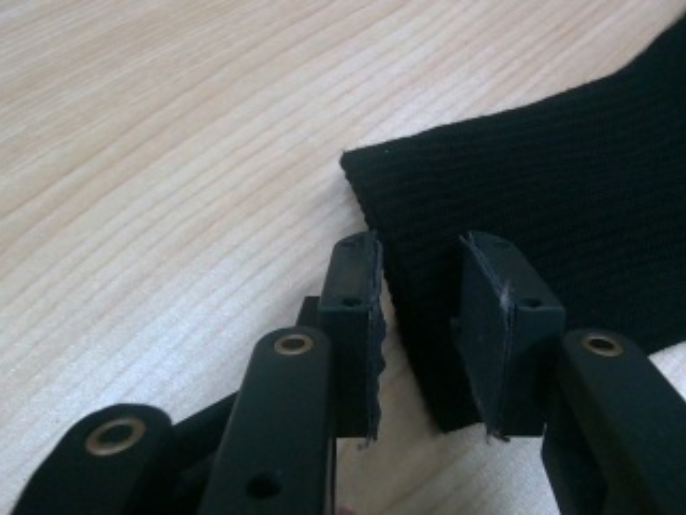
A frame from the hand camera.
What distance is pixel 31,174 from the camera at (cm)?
14.3 cm
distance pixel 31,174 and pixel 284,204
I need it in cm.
7.7 cm
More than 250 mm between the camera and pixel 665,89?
no
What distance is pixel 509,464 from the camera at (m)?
0.100 m
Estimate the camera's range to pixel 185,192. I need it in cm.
13.7 cm
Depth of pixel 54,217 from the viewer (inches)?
5.3 in
